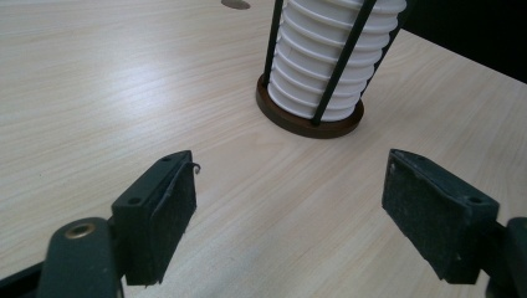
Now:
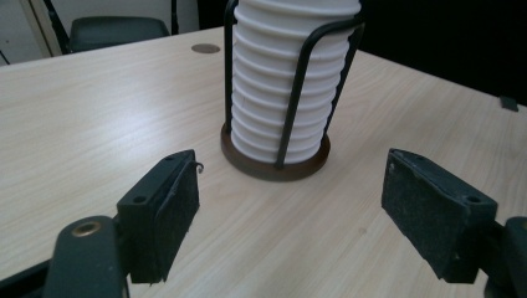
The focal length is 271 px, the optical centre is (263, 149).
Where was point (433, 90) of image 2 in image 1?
[463, 70]
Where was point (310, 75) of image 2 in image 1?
[367, 27]
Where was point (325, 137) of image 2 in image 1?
[359, 100]
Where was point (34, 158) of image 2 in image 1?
[73, 90]
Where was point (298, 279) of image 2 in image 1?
[333, 226]
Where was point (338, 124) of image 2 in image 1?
[370, 92]
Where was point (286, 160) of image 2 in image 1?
[323, 117]
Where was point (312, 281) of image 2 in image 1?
[346, 228]
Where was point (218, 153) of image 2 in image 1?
[252, 105]
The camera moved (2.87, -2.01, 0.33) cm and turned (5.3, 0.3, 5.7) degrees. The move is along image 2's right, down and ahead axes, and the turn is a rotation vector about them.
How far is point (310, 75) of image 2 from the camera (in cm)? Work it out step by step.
Match in image 1: (367, 27)
Lens distortion: small
Corrected for the turn = (367, 27) rotated by (-5.3, -0.3, -5.7) degrees = (351, 47)
Disparity in x = 351 − 310 = 41 px
Pixels from centre = 351 − 263 = 88 px
Depth = (focal length × move right − pixels from centre × move ahead) / disparity = (271 × 2.87 − 88 × 0.33) / 41 = (777.77 − 29.04) / 41 = 748.73 / 41 = 18.3 cm
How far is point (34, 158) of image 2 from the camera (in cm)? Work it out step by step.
Match in image 1: (73, 90)
Lens distortion: small
Corrected for the turn = (73, 90) rotated by (-5.3, -0.3, -5.7) degrees = (70, 135)
Disparity in x = 70 − 34 = 36 px
Pixels from centre = 70 − 263 = -193 px
Depth = (focal length × move right − pixels from centre × move ahead) / disparity = (271 × 2.87 − (-193) × 0.33) / 36 = (777.77 − (-63.69)) / 36 = 841.46 / 36 = 23.4 cm
